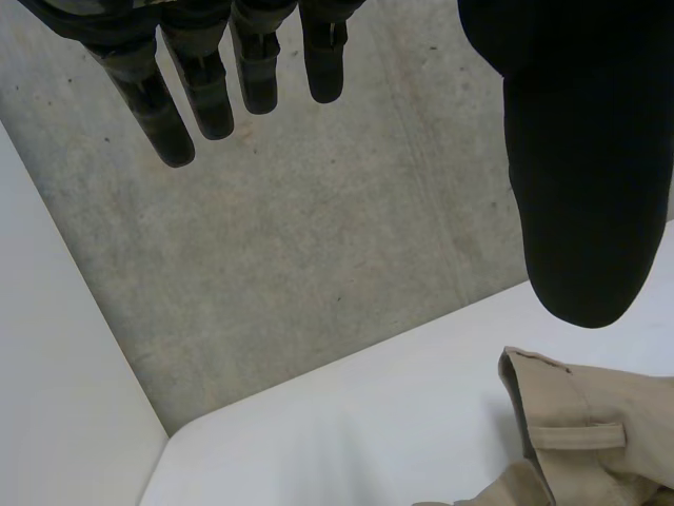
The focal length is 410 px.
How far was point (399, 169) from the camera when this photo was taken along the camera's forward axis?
0.685 metres

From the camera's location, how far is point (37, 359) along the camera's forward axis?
0.488 metres

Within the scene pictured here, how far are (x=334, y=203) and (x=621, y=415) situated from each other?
491mm

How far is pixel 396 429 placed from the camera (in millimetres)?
485

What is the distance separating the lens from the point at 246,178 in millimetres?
658

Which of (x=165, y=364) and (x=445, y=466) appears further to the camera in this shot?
(x=165, y=364)

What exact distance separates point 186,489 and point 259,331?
254 mm

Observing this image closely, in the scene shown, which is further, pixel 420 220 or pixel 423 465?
pixel 420 220

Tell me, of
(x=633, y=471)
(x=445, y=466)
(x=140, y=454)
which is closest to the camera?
(x=633, y=471)

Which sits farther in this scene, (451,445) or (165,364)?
(165,364)

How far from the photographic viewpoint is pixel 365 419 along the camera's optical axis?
52.8cm

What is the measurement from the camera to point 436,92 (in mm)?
671

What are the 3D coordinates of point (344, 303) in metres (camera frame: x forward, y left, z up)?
(0.714, -0.012, -0.080)

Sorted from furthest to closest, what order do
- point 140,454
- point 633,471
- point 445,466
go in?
point 140,454
point 445,466
point 633,471

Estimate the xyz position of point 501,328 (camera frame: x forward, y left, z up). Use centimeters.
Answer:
(61.7, -24.5, -10.8)

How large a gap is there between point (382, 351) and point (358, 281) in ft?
0.404

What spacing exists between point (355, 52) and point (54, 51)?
0.446m

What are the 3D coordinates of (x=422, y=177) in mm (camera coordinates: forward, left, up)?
(692, -142, 132)

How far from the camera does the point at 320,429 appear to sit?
0.543m

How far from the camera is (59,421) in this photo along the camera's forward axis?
0.479m

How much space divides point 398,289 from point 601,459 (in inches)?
17.96

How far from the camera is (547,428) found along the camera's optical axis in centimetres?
28.5

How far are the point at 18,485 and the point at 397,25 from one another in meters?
0.751
